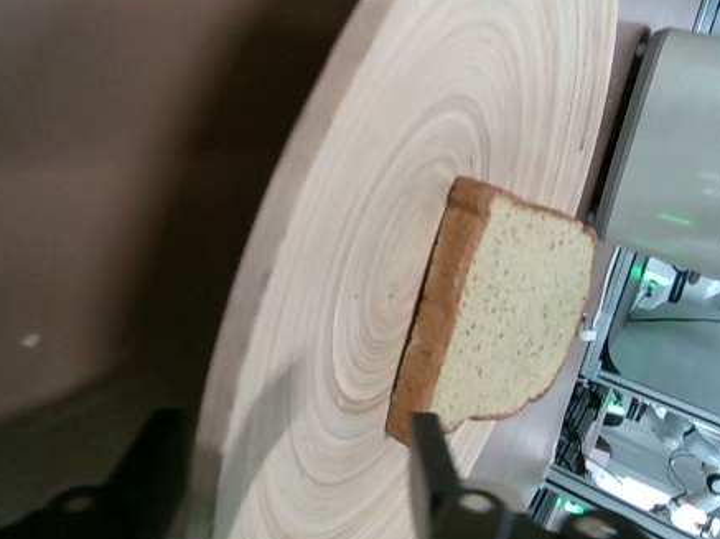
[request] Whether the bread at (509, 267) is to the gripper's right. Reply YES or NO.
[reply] YES.
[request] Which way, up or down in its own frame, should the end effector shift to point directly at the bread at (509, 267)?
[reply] up
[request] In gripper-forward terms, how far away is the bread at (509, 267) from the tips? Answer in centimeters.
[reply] 11.1
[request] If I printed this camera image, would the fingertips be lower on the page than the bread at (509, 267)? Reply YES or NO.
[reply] YES.
